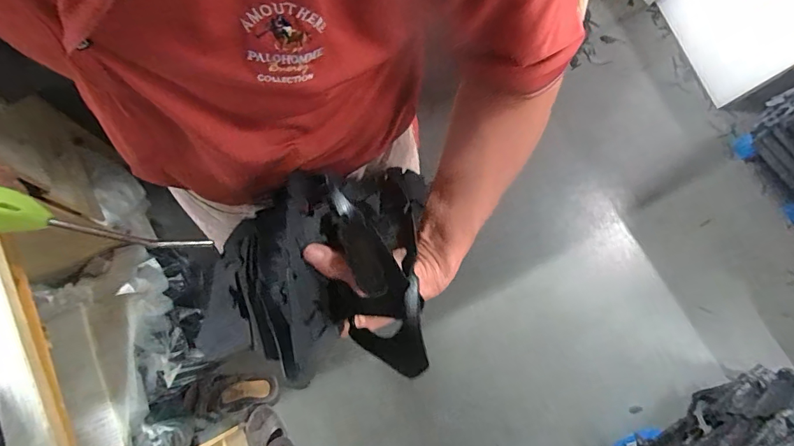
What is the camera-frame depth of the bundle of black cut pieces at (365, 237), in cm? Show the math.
Edge pixels: (300, 171), (300, 388)
Actual span parallel to the image plane: about 17.2 cm
Span in pixels = 388 - 171 = 217 px
Focal length: about 420 px
Depth = focal length * actual span / span in pixels = 420 * 17.2 / 217 = 33.3 cm
